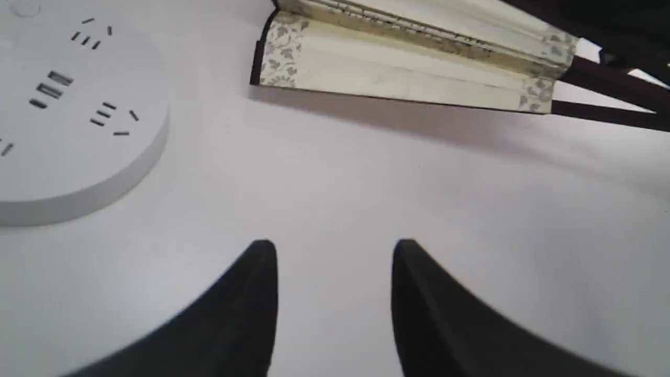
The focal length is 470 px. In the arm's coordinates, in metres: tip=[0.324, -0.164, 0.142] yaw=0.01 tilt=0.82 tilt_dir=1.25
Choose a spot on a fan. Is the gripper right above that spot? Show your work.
Fan: at (408, 68)
Going straight down, the gripper lands at: (233, 327)
Offset right in the picture ~ 0.086 m
Offset up in the picture ~ 0.149 m
Picture right, in the arm's axes = (cos(yaw), sin(yaw)) = (cos(0.01), sin(0.01)) = (1.000, 0.010)
Picture up, in the arm's axes = (-sin(yaw), cos(yaw)) = (-0.010, 1.000)
Move = offset right * picture right + offset up * picture up = 0.086 * (1.000, 0.010) + 0.149 * (-0.010, 1.000) = (0.085, 0.150) m
Target = tip + move = (0.324, -0.164) + (0.085, 0.150) = (0.409, -0.014) m
Distance to move = sqrt(0.085**2 + 0.150**2) = 0.172 m
Lined up (within 0.02 m)? 0.172 >= 0.02, so no
